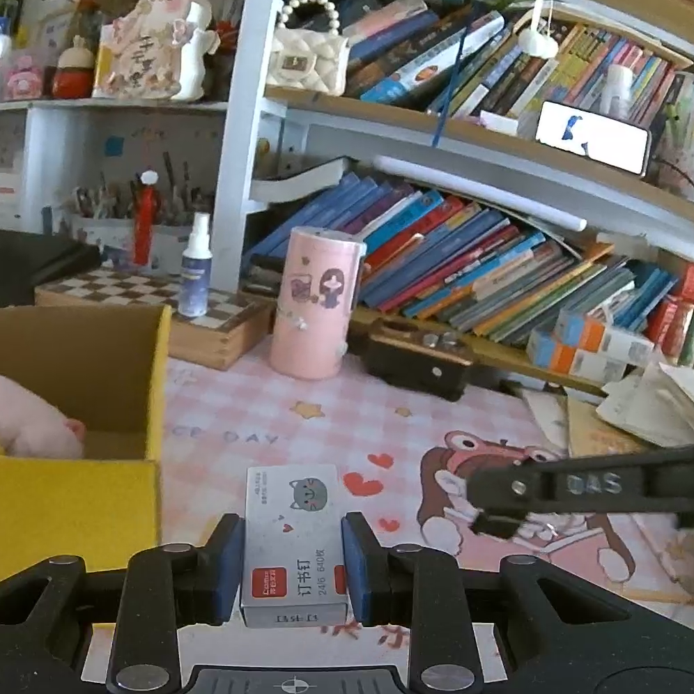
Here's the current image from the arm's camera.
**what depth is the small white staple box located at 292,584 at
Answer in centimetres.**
13.1 centimetres

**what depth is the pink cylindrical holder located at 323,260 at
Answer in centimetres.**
52.4 centimetres

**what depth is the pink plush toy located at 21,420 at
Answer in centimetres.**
31.2 centimetres

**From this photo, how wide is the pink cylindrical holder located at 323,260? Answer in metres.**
0.081 metres

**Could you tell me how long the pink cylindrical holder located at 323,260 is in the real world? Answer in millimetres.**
164 millimetres

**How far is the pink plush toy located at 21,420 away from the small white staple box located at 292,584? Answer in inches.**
10.2 inches

